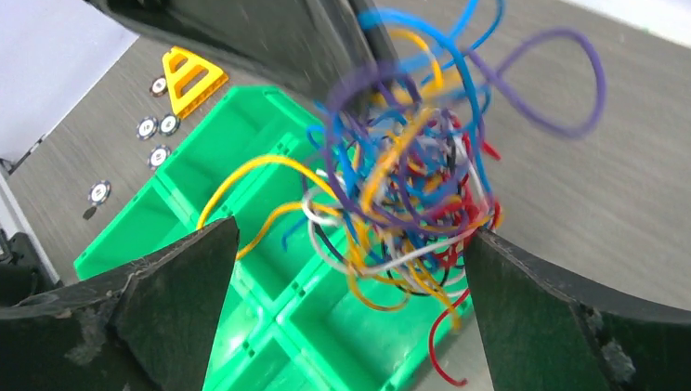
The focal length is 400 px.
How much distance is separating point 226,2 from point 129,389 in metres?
0.093

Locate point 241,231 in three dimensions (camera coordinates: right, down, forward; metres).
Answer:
(-0.114, 0.040, 0.447)

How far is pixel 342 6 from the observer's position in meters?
0.091

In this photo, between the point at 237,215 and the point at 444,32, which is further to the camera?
the point at 444,32

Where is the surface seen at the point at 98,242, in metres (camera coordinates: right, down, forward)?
(-0.290, 0.056, 0.478)

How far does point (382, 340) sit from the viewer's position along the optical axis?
0.409 metres

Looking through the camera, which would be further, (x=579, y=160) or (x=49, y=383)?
(x=579, y=160)

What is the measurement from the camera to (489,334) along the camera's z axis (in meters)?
0.118

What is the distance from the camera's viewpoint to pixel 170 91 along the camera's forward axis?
61.6cm

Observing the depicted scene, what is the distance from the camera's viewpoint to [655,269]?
351 millimetres

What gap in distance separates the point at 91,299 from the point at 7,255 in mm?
704

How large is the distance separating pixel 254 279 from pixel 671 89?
46.1 cm

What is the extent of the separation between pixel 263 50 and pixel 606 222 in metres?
0.390

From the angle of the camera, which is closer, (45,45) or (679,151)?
(679,151)

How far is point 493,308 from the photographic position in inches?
4.55

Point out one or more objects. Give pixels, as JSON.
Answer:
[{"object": "cables", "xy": [406, 194]}]

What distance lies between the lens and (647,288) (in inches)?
13.72

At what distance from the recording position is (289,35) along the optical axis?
0.097 metres
